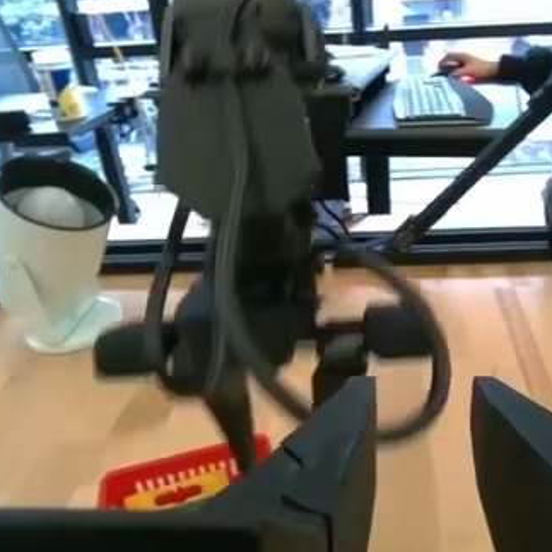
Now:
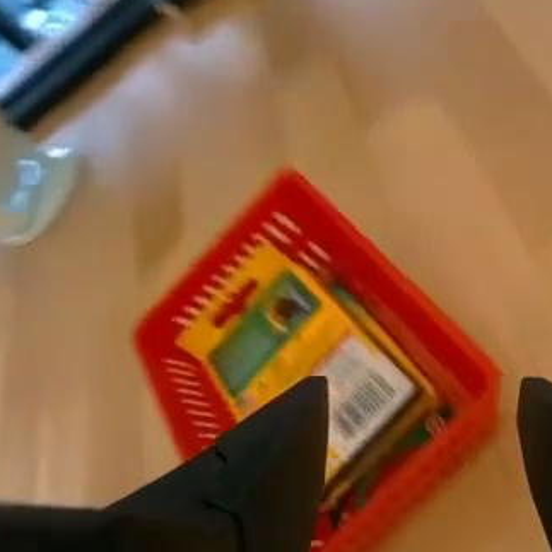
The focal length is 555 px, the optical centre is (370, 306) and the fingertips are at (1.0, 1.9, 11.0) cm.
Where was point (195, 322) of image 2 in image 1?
[145, 493]
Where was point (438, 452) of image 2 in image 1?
out of view
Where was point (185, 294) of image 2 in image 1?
[153, 477]
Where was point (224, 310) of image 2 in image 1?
[167, 495]
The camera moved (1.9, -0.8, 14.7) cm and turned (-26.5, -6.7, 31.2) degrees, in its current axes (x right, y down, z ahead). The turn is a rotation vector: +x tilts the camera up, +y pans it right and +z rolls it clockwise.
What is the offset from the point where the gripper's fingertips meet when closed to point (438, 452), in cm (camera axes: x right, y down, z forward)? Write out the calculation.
In image 1: out of view, so can't triangulate
Depth by eye ≈ 19.4 cm
Right of the camera = (x - centre x) · depth / focal length = (438 - 370) · 19.4 / 555 = 2.4 cm
Down from the camera = (y - centre y) · depth / focal length = (452 - 306) · 19.4 / 555 = 5.1 cm
From the fingertips = (right, down, depth) - fingertips = (2.4, 5.1, 19.4) - (1.0, 1.9, 11.0) = (1.4, 3.2, 8.4) cm
Would closing now pinch that exact spot? no
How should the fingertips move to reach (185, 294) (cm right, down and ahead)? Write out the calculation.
In image 1: (153, 477)
Lens distortion: small
With the camera's turn undone = (153, 477) rotated by (26.5, 6.7, -31.2) degrees = (277, 288)
Parallax in x = 277 - 185 = 92 px
Pixels from centre = 277 - 370 = -93 px
Depth = (focal length · move right - pixels from centre · move ahead) / parallax = (555 · 1.9 - (-93) · 14.7) / 92 = (1054.5 - (-1367.1)) / 92 = 2421.6 / 92 = 26.3 cm
Right of the camera = (x - centre x) · depth / focal length = (185 - 370) · 26.3 / 555 = -8.8 cm
Down from the camera = (y - centre y) · depth / focal length = (294 - 306) · 26.3 / 555 = -0.6 cm
From the fingertips = (right, down, depth) - fingertips = (-8.8, -0.6, 26.3) - (1.0, 1.9, 11.0) = (-9.8, -2.5, 15.3) cm
Would closing now pinch that exact spot? no
